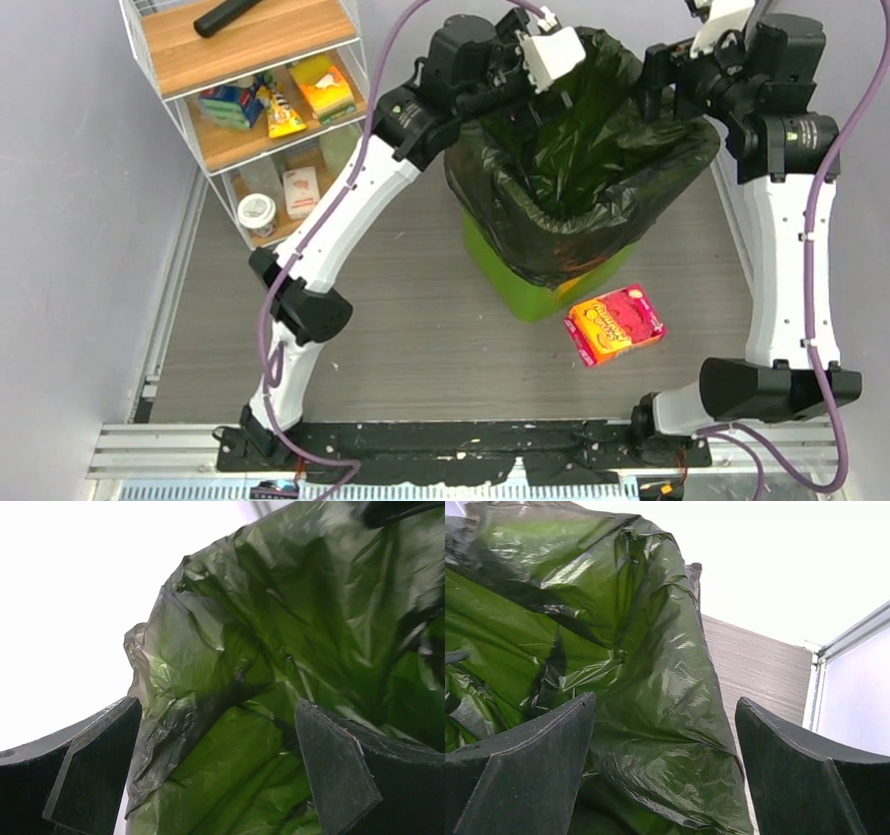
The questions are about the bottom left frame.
**Question:** In this picture, how far from the camera is the spot at column 195, row 721?
1: 18.9 cm 2: 39.8 cm
**Answer:** 1

**Question:** In this picture, how far from the camera is the bag at column 279, row 626?
1: 26.2 cm 2: 12.2 cm 3: 17.8 cm
**Answer:** 1

**Question:** In this picture, how far from the camera is the spot at column 431, row 717?
1: 25.2 cm 2: 88.0 cm 3: 47.1 cm
**Answer:** 1

**Question:** In this picture, how far from the camera is the spot at column 74, row 564?
1: 27.6 cm 2: 40.4 cm 3: 59.2 cm
**Answer:** 2

**Question:** In this picture, how far from the camera is the spot at column 152, row 537?
1: 97.9 cm 2: 198.1 cm 3: 48.4 cm 4: 23.9 cm
**Answer:** 3

**Question:** In this picture, how far from the camera is the spot at column 266, row 710?
1: 27.5 cm 2: 50.0 cm
**Answer:** 1

